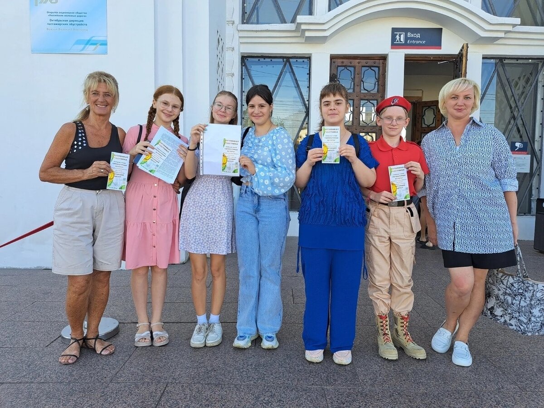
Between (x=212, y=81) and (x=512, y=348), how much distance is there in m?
5.26

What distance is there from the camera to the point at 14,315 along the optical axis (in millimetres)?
3814

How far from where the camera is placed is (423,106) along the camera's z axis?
10.0 m

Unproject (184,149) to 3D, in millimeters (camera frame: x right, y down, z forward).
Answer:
(-708, -443, 2971)

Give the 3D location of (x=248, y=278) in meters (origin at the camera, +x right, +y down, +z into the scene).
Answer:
(-0.19, 0.62, 3.02)

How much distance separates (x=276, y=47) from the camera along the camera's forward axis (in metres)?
7.48

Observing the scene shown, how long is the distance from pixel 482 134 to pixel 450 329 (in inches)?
63.0

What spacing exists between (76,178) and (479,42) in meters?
7.79

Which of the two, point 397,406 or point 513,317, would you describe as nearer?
point 397,406

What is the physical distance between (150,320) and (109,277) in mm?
641

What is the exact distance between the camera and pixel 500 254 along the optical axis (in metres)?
2.76

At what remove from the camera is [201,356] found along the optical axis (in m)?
2.93

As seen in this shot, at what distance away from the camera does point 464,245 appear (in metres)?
2.76

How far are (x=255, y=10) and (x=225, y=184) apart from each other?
233 inches

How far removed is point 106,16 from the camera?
5336mm

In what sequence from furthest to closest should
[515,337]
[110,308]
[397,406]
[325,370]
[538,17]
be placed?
[538,17]
[110,308]
[515,337]
[325,370]
[397,406]

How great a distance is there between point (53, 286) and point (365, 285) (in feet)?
13.6

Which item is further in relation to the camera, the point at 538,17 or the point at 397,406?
the point at 538,17

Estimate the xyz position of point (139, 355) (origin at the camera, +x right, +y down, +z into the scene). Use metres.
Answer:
(-1.07, 1.22, 2.95)

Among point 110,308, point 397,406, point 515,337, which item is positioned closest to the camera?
point 397,406

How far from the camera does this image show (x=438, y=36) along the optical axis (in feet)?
23.7

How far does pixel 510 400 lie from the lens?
7.79 ft

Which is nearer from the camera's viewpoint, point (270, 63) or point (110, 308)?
point (110, 308)
